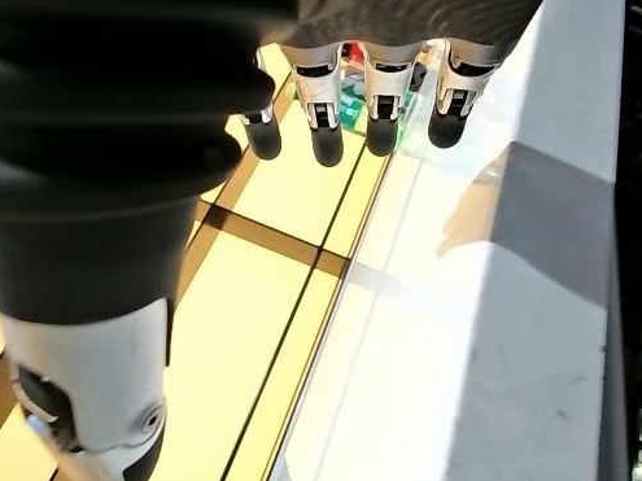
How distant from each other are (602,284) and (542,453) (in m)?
0.052

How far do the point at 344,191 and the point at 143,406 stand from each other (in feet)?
2.236

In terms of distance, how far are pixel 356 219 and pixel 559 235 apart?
1.988 ft

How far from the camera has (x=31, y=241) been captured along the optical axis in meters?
0.056

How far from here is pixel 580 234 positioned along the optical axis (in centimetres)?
12.5

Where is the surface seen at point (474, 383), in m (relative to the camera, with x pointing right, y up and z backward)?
(0.041, -0.038, -0.106)

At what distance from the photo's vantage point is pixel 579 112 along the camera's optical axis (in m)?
0.145

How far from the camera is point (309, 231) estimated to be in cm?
71.8

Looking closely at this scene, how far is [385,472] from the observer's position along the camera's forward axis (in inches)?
5.43

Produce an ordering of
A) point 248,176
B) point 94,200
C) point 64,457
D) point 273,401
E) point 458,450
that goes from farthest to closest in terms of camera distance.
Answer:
1. point 248,176
2. point 273,401
3. point 458,450
4. point 64,457
5. point 94,200

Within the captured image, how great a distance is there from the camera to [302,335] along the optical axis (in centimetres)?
66.5

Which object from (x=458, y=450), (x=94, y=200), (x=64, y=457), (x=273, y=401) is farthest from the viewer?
(x=273, y=401)

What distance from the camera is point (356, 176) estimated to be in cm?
75.1

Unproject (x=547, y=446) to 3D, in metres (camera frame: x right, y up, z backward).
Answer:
(0.058, -0.053, -0.102)

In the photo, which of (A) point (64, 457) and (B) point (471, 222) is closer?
(A) point (64, 457)

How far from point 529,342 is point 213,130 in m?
0.099

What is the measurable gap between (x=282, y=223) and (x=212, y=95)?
66.6 centimetres

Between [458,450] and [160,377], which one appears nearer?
[160,377]

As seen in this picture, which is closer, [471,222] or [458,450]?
[458,450]

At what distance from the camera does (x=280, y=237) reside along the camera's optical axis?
72.2 cm

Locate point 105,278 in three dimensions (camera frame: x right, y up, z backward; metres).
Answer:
(-0.032, -0.006, -0.062)

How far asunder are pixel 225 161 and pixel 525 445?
10.0 cm

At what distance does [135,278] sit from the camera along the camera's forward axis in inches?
2.52
